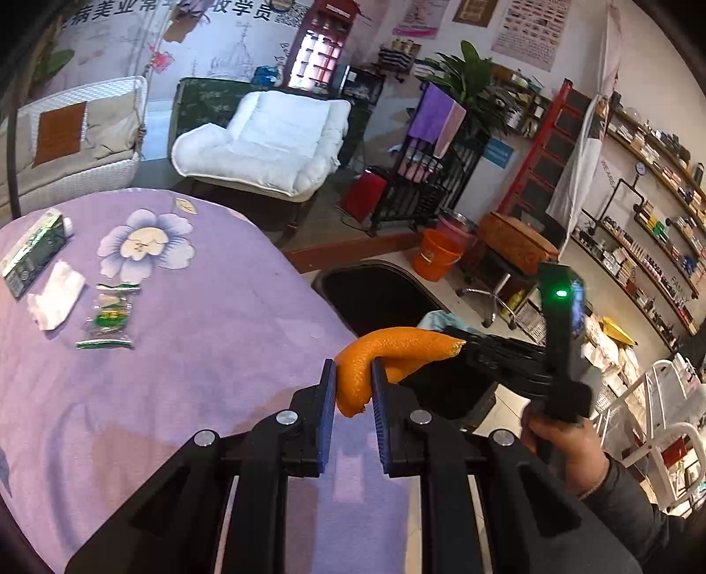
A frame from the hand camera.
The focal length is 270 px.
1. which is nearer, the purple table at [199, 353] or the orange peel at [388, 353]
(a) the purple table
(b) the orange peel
(b) the orange peel
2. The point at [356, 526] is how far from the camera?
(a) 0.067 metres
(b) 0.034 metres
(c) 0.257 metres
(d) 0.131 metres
(d) 0.131 metres
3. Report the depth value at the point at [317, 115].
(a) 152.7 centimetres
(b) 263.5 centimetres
(a) 152.7 centimetres
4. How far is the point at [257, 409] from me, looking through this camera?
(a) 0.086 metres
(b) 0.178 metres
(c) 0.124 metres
(b) 0.178 metres
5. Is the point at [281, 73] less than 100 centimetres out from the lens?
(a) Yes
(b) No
(b) No
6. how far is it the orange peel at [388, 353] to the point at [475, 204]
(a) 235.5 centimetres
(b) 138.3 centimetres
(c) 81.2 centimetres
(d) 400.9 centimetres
(a) 235.5 centimetres
